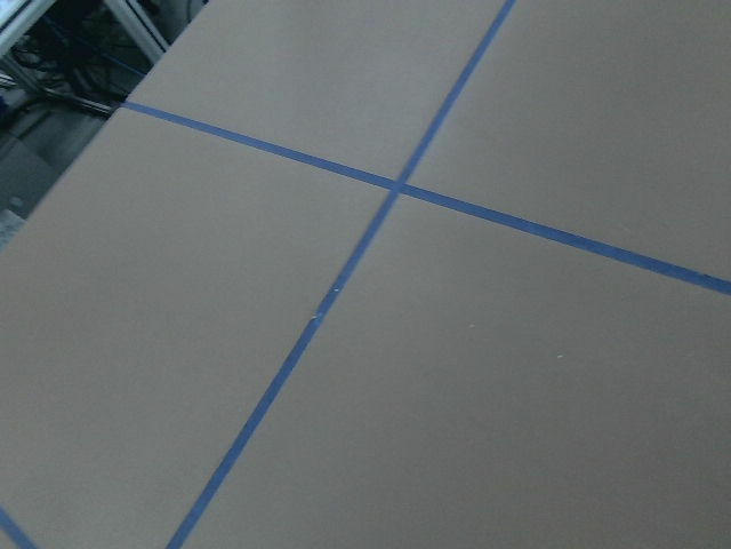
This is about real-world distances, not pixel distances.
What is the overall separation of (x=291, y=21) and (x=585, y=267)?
0.456 metres

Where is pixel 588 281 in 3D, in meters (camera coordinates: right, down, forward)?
(0.158, 0.003, 0.377)

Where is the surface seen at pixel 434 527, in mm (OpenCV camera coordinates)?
(43, 156, 332)

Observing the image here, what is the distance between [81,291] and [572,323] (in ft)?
1.485

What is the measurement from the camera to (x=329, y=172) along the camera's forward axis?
501 millimetres

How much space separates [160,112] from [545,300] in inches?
19.23

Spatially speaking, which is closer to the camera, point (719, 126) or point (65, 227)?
point (719, 126)

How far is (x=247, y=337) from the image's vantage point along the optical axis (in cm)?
44.2

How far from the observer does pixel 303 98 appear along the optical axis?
0.560 m

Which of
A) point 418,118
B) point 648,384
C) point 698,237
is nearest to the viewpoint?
point 648,384

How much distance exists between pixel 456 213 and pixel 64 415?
14.88 inches

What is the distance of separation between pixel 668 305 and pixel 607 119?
17.1 cm

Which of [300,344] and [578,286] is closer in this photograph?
[578,286]

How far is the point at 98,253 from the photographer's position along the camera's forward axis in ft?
1.781

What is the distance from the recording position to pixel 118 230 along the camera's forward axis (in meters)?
0.551

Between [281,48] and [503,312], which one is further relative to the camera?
[281,48]

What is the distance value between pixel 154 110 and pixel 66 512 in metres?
0.438

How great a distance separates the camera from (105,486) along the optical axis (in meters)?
0.415

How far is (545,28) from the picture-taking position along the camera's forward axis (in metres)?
0.505

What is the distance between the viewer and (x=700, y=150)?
15.73 inches

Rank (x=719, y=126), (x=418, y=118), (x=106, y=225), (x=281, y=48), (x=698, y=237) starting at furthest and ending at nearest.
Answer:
(x=281, y=48) > (x=106, y=225) > (x=418, y=118) > (x=719, y=126) > (x=698, y=237)

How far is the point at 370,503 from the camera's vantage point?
0.350 m

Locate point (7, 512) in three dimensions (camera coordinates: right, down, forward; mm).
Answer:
(-293, 192, 430)
